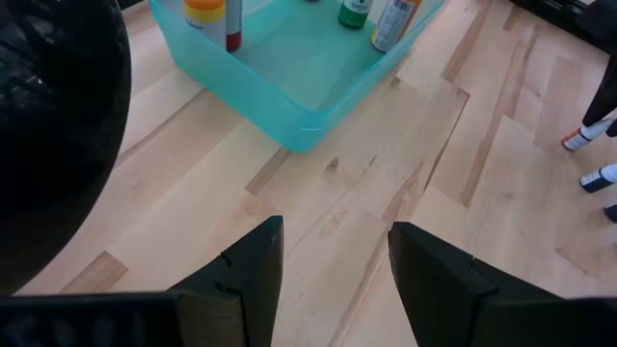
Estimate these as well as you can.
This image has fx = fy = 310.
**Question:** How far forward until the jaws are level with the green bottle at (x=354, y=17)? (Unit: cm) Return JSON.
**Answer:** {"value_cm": 32.0}

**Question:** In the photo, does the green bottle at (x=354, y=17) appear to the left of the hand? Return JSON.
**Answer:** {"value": false}

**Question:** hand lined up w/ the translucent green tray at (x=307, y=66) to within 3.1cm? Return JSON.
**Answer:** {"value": false}

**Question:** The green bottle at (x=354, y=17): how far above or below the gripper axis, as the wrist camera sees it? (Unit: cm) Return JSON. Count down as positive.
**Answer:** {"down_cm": -10.7}

